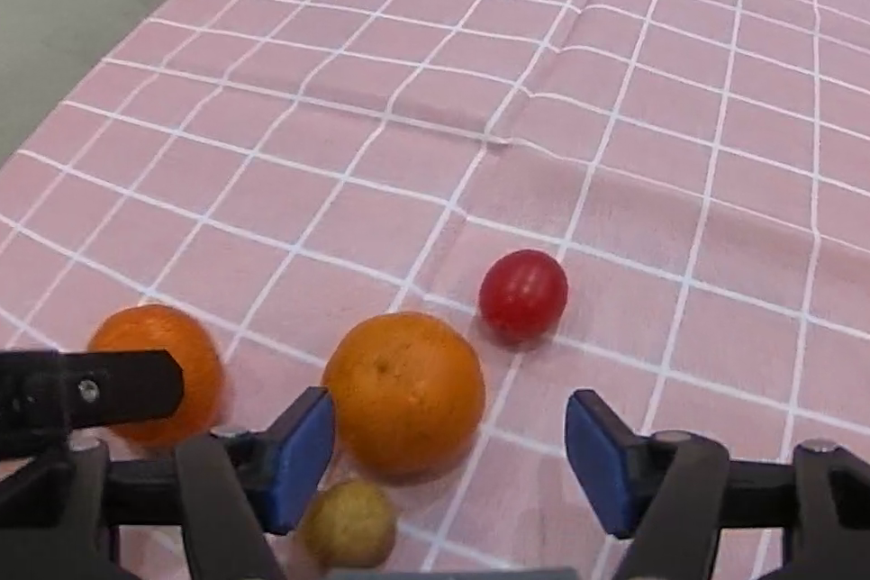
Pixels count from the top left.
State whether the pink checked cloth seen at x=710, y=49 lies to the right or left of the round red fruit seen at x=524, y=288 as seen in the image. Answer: right
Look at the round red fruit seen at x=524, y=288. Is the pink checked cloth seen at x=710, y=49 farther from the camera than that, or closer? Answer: farther
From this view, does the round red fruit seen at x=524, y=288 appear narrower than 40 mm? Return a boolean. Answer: true
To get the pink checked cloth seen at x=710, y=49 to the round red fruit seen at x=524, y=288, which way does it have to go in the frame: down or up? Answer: down
